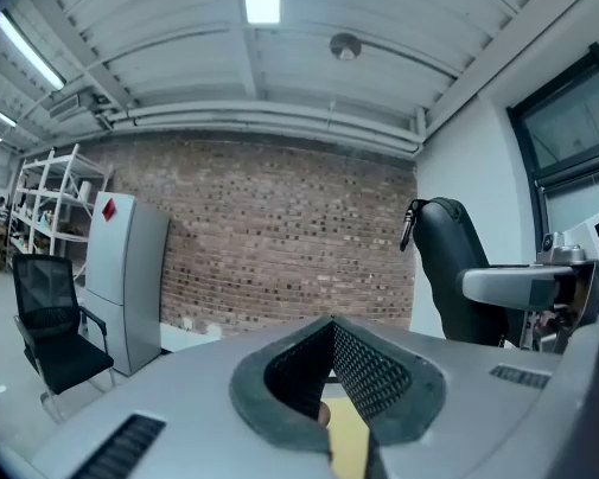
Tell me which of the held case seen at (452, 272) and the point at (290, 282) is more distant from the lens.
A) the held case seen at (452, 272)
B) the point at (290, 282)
B) the point at (290, 282)

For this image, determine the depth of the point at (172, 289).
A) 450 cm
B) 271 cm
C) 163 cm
C) 163 cm

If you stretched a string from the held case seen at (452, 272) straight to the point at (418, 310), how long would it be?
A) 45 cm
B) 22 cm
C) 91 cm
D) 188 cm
D) 188 cm

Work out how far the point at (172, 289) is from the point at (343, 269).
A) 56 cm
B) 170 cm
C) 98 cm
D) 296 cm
B) 170 cm

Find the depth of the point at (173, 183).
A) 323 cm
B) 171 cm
B) 171 cm

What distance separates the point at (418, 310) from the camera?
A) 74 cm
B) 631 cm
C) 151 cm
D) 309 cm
C) 151 cm

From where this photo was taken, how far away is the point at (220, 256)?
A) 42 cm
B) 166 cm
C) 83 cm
B) 166 cm

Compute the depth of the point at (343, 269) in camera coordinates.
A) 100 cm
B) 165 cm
B) 165 cm

